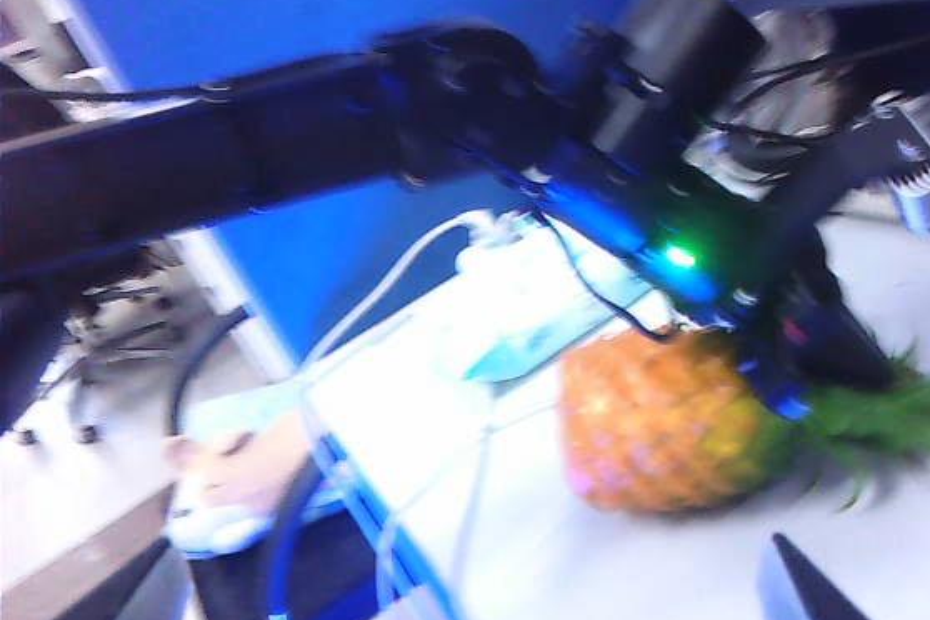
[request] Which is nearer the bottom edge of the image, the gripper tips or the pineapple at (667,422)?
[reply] The gripper tips.
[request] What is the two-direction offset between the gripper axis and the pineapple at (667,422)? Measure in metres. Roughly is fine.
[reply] 0.07 m right, 0.21 m down.
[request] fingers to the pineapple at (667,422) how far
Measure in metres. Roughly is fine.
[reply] 0.32 m.
